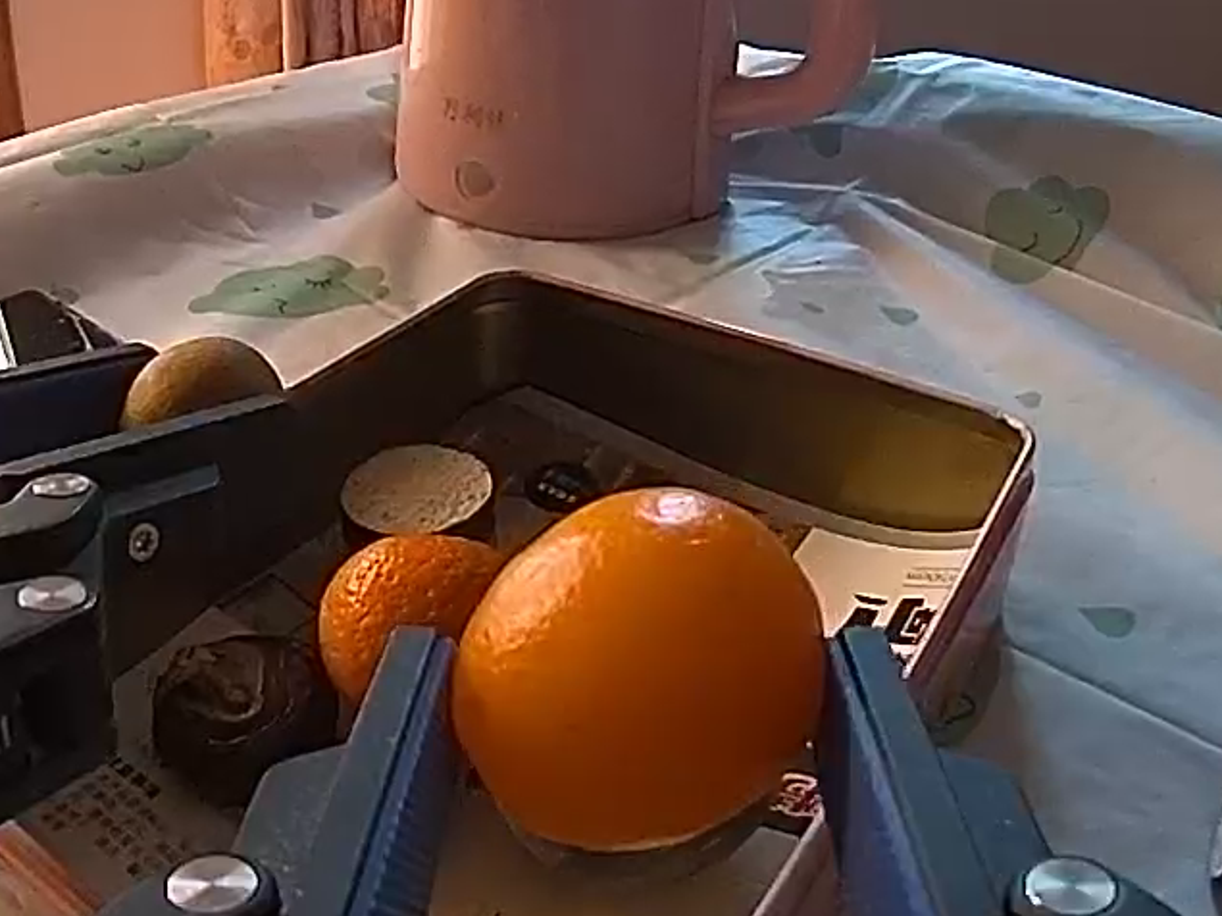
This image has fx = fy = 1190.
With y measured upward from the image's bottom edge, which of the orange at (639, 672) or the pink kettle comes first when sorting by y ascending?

the orange

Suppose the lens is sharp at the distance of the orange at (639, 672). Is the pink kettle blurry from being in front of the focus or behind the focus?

behind the focus

